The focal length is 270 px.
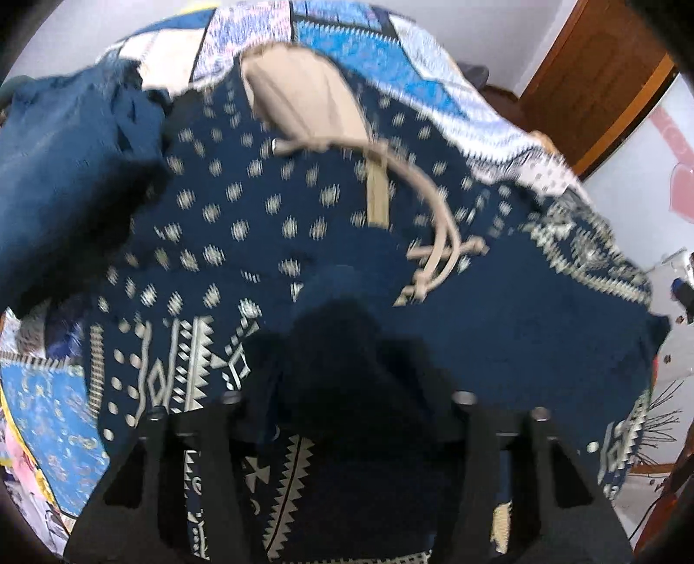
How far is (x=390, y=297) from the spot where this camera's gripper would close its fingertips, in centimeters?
3.8

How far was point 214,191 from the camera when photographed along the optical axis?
142mm

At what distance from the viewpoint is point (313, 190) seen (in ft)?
0.47

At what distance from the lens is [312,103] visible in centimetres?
14.6

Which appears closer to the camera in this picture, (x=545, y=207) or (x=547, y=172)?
(x=545, y=207)

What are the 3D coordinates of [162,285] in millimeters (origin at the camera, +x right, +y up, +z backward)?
(-105, -3, -126)

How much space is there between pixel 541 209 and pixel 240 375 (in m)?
0.27

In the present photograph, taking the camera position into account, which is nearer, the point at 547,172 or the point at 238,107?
the point at 238,107

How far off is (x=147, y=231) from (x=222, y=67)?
33.6cm

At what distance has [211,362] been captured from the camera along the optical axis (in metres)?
0.12

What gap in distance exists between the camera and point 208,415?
6.5 cm

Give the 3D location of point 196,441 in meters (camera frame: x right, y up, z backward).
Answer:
(-0.043, -0.046, -0.057)

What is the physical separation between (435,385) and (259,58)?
0.701 ft

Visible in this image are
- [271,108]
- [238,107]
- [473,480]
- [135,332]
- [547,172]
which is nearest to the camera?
[473,480]

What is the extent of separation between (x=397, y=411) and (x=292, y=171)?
0.14 m

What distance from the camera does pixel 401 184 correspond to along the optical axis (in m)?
0.15

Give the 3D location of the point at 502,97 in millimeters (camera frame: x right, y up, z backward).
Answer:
(1162, 1370, -1390)

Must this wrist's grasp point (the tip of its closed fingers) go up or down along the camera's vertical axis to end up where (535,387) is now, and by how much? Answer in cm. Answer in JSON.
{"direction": "down", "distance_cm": 3.1}

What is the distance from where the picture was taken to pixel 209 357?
0.12 metres

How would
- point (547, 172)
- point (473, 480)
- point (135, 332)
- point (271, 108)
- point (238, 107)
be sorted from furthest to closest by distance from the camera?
point (547, 172)
point (238, 107)
point (271, 108)
point (135, 332)
point (473, 480)

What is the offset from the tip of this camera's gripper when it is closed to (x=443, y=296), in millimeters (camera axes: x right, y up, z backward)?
(60, 24, -26)

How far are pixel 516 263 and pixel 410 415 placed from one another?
150 mm

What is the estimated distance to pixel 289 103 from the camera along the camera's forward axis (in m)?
0.14

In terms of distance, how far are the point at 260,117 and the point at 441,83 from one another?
37.1 centimetres

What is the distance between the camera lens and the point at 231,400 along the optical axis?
73mm

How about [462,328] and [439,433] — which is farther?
[462,328]

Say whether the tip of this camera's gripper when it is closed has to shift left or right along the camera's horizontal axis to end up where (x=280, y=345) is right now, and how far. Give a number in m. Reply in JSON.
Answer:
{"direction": "left", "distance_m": 0.026}
